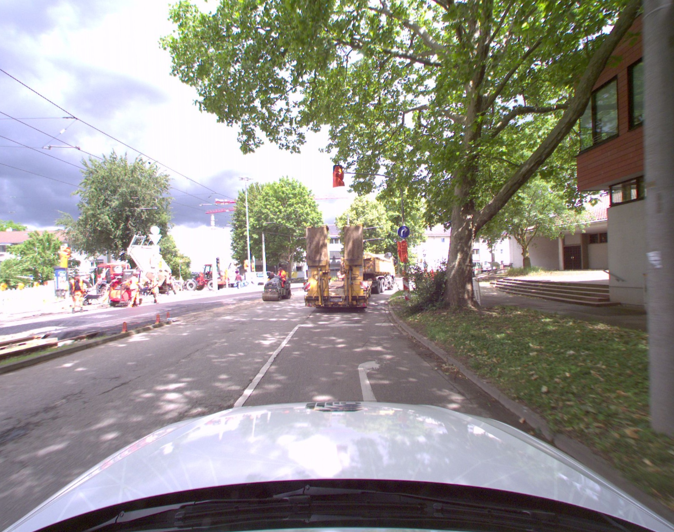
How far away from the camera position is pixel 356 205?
55597 millimetres

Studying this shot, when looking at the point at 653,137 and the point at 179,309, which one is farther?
the point at 179,309

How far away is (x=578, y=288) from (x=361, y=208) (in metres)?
41.9

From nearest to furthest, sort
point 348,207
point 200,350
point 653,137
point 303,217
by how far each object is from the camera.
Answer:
point 653,137
point 200,350
point 303,217
point 348,207

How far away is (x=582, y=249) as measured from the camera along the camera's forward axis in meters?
34.6

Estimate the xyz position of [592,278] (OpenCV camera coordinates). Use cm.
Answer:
(1273, 61, 1732)

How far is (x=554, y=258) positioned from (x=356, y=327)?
35.1 m

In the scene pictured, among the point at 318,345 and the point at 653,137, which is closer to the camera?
the point at 653,137

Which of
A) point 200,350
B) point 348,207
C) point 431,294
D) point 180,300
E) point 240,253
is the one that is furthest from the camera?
point 348,207

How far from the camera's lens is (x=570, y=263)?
35.9 meters

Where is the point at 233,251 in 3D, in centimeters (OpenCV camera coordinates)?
(-1693, -230, 5488)

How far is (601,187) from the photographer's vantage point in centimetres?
1214

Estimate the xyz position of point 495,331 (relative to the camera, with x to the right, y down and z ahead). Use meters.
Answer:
(3.23, 1.34, 7.04)

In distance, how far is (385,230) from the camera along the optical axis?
2229 inches

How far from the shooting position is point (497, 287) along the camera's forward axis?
68.0ft

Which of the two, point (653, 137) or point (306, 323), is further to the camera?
point (306, 323)

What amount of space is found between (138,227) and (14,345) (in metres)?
42.6

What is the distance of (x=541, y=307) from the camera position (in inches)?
464

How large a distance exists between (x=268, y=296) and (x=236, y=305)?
267cm

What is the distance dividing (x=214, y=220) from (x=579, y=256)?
35.7 metres

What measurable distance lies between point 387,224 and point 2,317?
5001 centimetres

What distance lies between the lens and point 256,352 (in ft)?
22.3

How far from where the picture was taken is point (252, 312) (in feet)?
46.6
